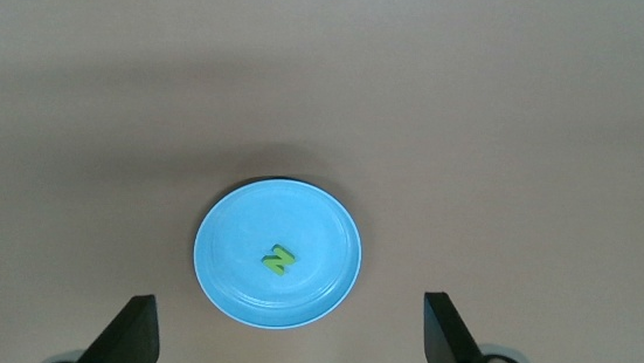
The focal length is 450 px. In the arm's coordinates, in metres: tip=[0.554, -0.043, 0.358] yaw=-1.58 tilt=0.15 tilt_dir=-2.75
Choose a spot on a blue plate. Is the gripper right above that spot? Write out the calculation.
Blue plate: at (277, 248)
Spot straight below the gripper: (289, 110)
Offset right in the picture ≈ -0.019 m
Offset up in the picture ≈ -0.169 m
Picture right, in the arm's axes = (cos(yaw), sin(yaw)) = (cos(-1.58), sin(-1.58)) = (-0.009, -1.000)
Picture up, in the arm's axes = (-sin(yaw), cos(yaw)) = (1.000, -0.009)
Move = offset right × picture right + offset up × picture up = -0.019 × (-0.009, -1.000) + (-0.169) × (1.000, -0.009) = (-0.169, 0.021) m
Goal = tip + move = (0.554, -0.043) + (-0.169, 0.021) = (0.385, -0.022) m
Length of the move = √((-0.169)² + 0.021²) = 0.170 m
Lined up (within 0.02 m)? 0.170 ≥ 0.02, so no
